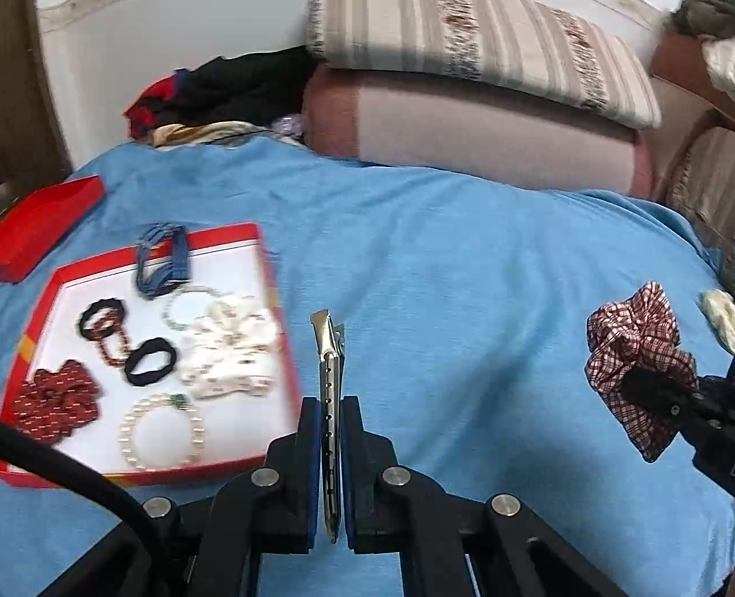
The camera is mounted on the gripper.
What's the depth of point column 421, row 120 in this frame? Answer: Point column 421, row 120 has a depth from the camera of 58.0 centimeters.
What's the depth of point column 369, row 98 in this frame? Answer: Point column 369, row 98 has a depth from the camera of 56.8 centimeters.
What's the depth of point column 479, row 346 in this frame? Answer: Point column 479, row 346 has a depth from the camera of 30.0 centimeters.
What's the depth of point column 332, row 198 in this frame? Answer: Point column 332, row 198 has a depth from the camera of 47.7 centimeters.
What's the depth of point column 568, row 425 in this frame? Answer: Point column 568, row 425 has a depth from the camera of 24.3 centimeters.
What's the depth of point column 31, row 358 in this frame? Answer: Point column 31, row 358 has a depth from the camera of 21.9 centimeters.
